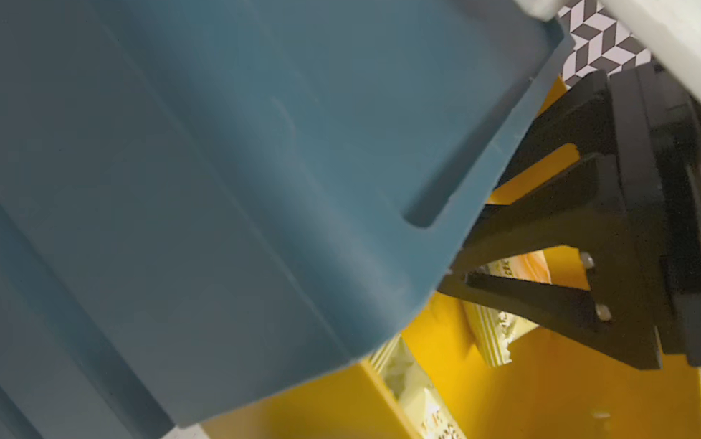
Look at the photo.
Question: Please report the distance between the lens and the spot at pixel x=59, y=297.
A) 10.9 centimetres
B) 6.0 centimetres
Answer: A) 10.9 centimetres

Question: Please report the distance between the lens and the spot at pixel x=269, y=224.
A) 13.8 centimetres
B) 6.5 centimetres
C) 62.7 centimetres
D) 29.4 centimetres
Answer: B) 6.5 centimetres

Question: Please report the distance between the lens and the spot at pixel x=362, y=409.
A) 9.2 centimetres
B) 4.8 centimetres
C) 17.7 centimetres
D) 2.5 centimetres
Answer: A) 9.2 centimetres

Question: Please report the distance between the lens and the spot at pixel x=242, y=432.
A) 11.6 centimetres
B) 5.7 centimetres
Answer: A) 11.6 centimetres

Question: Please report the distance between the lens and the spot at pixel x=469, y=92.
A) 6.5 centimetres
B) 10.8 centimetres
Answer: B) 10.8 centimetres

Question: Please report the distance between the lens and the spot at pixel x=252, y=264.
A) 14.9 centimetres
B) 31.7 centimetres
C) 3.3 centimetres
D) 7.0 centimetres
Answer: D) 7.0 centimetres

